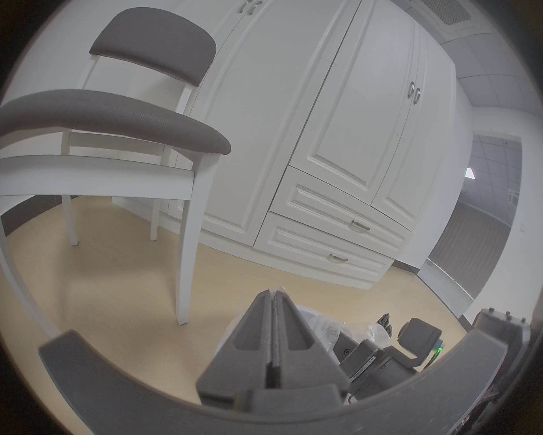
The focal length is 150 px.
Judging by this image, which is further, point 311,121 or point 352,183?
point 352,183

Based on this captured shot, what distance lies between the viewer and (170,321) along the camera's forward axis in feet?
0.93

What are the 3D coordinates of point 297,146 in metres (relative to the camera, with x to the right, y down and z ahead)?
(0.089, -0.249, 0.475)

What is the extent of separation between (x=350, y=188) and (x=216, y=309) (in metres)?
0.64

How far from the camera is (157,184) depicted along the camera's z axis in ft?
0.46

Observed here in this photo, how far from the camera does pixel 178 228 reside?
59.2 cm

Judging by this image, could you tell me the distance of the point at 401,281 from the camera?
44.29 inches

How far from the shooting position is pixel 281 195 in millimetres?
536

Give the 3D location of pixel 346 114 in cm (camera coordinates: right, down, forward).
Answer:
(27.5, -37.9, 42.8)

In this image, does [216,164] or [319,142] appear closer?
[216,164]

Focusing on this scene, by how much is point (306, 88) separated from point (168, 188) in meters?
0.54

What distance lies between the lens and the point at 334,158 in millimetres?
491

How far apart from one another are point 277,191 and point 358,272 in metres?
0.62

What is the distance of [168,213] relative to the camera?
55.3 cm

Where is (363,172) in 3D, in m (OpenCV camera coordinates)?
(0.367, -0.183, 0.509)

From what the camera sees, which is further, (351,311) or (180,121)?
(351,311)

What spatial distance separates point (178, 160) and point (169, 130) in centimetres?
47.4

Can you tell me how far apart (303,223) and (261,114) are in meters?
0.43

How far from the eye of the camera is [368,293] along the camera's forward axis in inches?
29.32

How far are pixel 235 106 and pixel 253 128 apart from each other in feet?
0.33

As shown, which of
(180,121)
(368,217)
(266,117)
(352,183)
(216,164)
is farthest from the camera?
(368,217)

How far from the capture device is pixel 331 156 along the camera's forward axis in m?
0.49

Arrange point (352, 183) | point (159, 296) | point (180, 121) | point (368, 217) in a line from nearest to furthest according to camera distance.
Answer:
point (180, 121)
point (159, 296)
point (352, 183)
point (368, 217)
